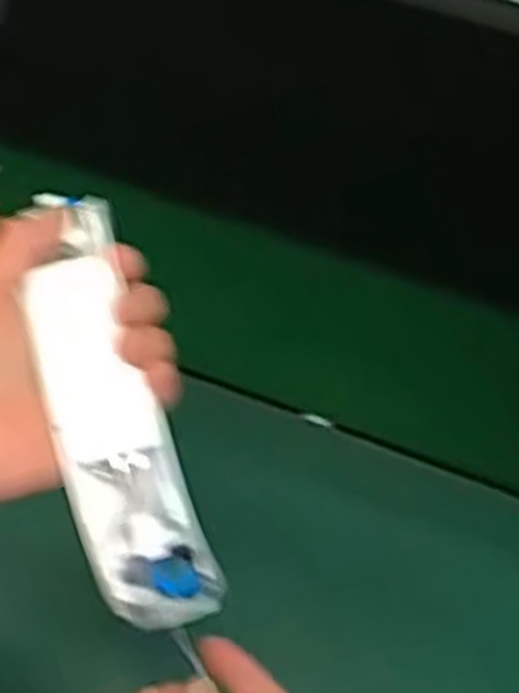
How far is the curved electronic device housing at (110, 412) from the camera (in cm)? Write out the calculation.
Edge pixels: (39, 195), (173, 628)
Actual span ≈ 21.1 cm
Span in pixels = sqrt((173 - 39)^2 + (628 - 195)^2) = 453 px
Focal length ≈ 1040 px
Depth = focal length * actual span / span in pixels = 1040 * 21.1 / 453 = 48.4 cm
